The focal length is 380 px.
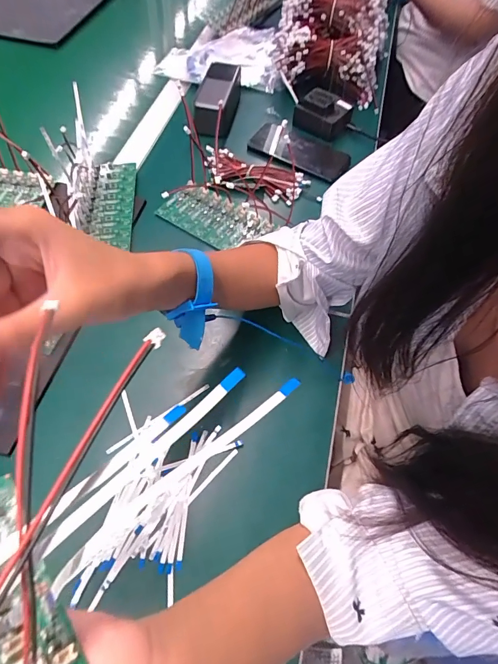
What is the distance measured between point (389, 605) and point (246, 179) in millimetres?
511

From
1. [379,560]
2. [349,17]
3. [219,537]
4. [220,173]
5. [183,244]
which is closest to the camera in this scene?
[379,560]

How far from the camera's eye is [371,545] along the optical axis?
0.254 meters

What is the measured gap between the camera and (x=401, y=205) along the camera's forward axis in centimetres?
30.6

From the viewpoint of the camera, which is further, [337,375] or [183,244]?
[183,244]

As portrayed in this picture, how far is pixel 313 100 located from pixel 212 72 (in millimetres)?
170

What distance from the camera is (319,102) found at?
23.57 inches

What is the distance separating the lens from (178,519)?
34.8 centimetres

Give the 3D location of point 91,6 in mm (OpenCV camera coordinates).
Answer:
(-320, -662, 773)

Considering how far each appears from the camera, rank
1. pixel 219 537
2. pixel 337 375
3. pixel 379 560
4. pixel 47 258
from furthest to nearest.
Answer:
pixel 337 375 > pixel 219 537 > pixel 379 560 > pixel 47 258

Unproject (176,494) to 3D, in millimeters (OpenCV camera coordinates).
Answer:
(-68, 153, 358)

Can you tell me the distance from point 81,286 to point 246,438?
24.3 centimetres

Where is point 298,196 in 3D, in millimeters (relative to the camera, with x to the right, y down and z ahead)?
(72, -199, 556)

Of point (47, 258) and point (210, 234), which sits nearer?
point (47, 258)

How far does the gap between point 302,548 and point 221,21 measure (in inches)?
36.86

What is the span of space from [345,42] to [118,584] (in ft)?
2.660

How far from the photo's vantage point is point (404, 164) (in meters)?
0.292

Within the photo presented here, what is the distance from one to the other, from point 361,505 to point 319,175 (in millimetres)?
468

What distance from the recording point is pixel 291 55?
0.633 m

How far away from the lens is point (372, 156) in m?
0.334

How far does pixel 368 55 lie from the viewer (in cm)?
63.2

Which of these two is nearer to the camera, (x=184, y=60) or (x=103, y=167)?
(x=103, y=167)

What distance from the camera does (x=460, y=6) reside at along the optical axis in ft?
3.083
